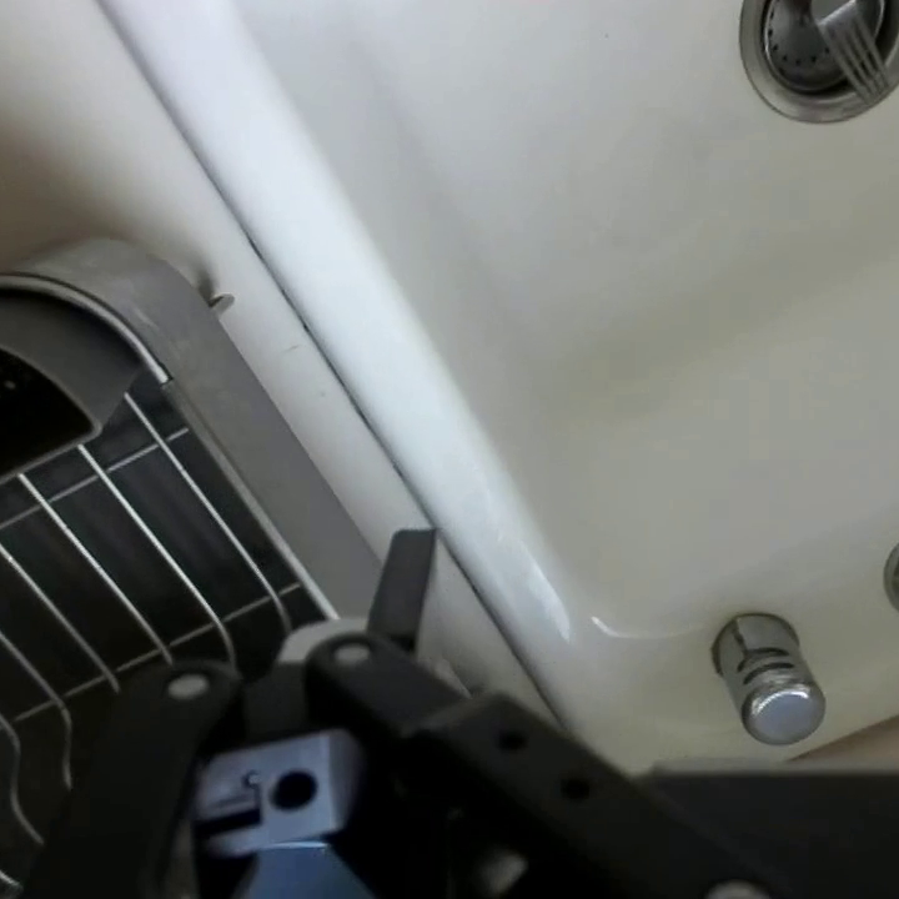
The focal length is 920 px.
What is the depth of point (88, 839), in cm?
8.4
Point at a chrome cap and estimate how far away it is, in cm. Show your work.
Pixel: (771, 679)
Edge pixels: (738, 614), (797, 742)
Size in the image = √((797 − 738)² + (742 − 614)²) = 141 px
Physical size ≈ 6.6 cm
Depth = focal length × physical size / size in the image = 920 × 6.6 / 141 = 43.1 cm
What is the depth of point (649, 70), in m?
0.55
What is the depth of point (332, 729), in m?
0.11
